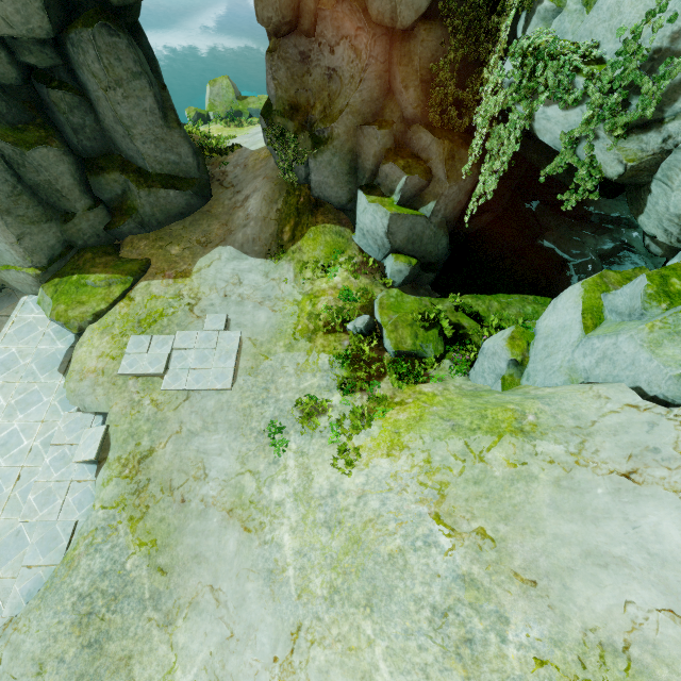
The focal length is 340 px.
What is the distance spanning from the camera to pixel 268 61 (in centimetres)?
1216

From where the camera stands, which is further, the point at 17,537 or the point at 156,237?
the point at 156,237

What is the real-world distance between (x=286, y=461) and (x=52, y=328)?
37.2 feet

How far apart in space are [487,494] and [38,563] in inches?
476

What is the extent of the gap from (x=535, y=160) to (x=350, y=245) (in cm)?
679

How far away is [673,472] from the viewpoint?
5.19 meters

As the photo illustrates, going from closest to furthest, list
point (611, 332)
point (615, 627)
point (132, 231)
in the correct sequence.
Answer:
point (615, 627) < point (611, 332) < point (132, 231)

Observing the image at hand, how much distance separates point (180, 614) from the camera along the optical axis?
8.64 meters

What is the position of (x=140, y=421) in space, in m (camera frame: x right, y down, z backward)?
(-6.59, 2.69, -11.25)

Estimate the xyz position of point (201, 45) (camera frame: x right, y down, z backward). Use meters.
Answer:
(-30.25, -64.33, -74.19)

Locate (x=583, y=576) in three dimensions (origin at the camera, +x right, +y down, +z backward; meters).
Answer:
(3.72, 3.60, -5.20)

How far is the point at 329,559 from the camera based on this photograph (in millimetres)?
7941

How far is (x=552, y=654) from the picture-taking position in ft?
16.4

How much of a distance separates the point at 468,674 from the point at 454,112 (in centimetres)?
1349

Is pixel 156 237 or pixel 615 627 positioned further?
pixel 156 237

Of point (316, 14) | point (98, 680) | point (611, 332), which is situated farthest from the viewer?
point (316, 14)

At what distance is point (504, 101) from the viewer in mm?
8156

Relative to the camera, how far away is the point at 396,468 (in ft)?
26.2

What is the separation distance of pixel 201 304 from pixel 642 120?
537 inches

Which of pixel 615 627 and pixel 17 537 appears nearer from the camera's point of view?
pixel 615 627

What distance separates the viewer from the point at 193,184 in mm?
15984

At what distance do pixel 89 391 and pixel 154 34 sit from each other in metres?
99.9

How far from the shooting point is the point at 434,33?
9.98 meters
